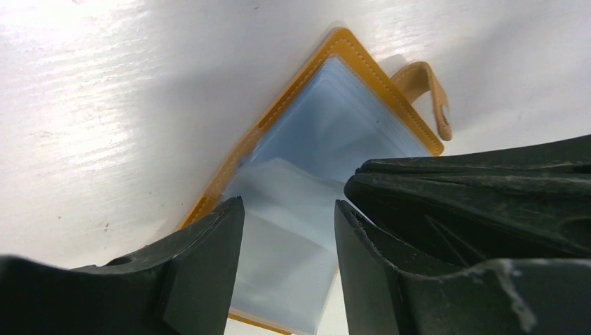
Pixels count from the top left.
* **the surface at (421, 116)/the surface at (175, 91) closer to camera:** the surface at (175, 91)
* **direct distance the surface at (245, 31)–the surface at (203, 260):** 4 in
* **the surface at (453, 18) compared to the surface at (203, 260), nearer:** the surface at (203, 260)
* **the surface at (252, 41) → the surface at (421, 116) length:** 4 in
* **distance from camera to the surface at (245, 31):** 5 in
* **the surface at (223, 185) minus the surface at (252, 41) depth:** 1 in
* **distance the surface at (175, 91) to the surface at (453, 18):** 5 in
